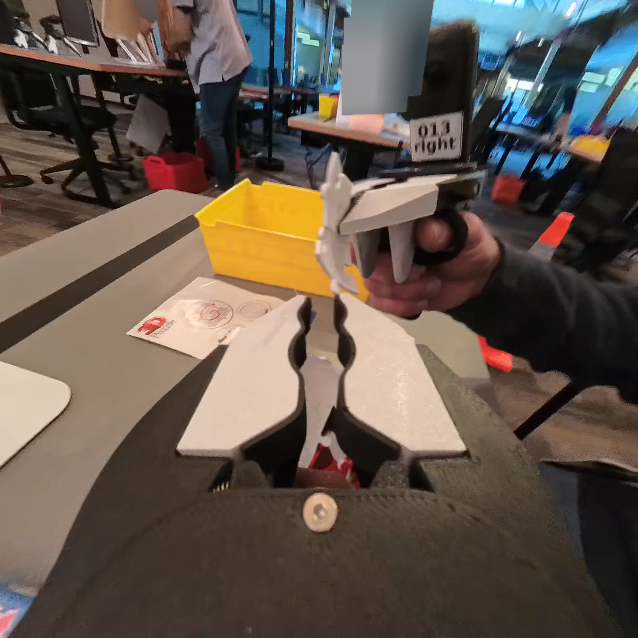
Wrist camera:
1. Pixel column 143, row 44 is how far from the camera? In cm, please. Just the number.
203.3
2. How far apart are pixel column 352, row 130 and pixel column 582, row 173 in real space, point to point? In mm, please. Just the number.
3432
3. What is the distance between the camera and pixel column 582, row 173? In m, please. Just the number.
3.190
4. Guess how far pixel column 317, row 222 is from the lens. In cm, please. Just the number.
58.3
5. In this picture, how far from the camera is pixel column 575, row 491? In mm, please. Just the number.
312
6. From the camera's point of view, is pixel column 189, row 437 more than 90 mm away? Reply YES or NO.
NO
